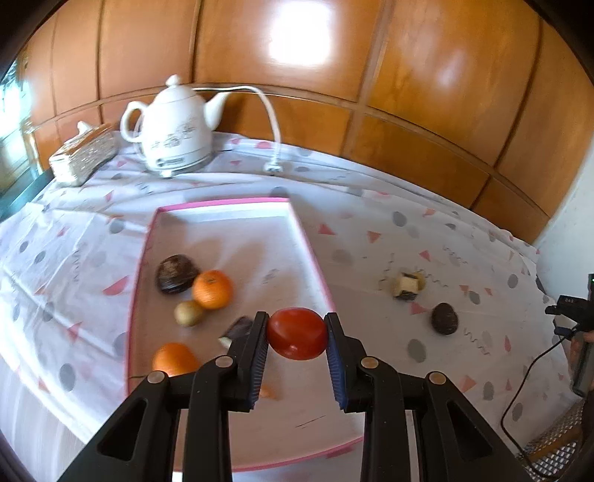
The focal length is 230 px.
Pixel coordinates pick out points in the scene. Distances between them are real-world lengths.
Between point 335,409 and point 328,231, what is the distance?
23.6cm

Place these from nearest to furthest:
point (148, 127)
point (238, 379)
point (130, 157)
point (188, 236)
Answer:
point (238, 379), point (188, 236), point (148, 127), point (130, 157)

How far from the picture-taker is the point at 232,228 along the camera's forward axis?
0.296 meters

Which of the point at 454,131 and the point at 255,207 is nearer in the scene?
the point at 255,207

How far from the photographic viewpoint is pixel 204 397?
51 mm

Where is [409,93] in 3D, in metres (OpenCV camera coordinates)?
(0.227, -0.308, 0.355)

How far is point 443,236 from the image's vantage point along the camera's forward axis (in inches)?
15.35

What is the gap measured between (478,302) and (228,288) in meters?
0.388

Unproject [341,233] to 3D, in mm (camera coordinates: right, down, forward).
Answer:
(67, -11, 336)

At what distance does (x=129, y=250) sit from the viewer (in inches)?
9.59

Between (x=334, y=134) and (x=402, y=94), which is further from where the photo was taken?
(x=334, y=134)

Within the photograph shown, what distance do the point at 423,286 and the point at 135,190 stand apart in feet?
1.603

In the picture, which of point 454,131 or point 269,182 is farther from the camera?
point 454,131

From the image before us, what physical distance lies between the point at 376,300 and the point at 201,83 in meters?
0.561

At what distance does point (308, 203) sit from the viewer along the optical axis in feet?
1.184

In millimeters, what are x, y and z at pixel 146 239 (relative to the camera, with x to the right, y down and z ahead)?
(-173, -5, 222)

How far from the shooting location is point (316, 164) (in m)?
0.474

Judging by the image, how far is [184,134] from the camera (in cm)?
34.1

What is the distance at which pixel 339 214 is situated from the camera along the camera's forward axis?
1.203ft

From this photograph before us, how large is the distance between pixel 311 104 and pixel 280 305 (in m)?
0.404

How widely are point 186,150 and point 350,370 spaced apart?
16.87 inches

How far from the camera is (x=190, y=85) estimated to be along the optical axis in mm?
404

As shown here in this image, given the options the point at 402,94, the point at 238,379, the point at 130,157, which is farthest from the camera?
the point at 130,157
